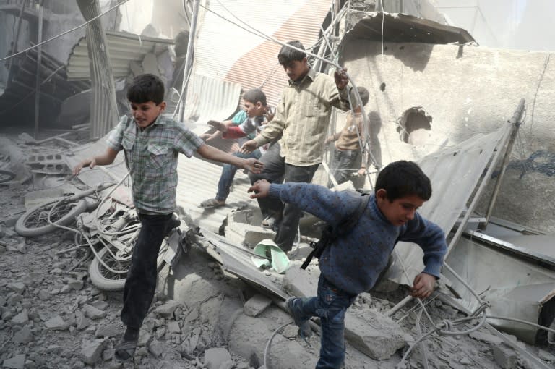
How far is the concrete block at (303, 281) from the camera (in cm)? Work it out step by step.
Opposite edges: (300, 260), (300, 297)
Real span: about 29.0 cm
Span in the image = 297 - 260 = 37 px
Focal length: about 350 px
Distance = focal length * real span / span in the image = 350 * 29.0 / 37 = 274.3 cm
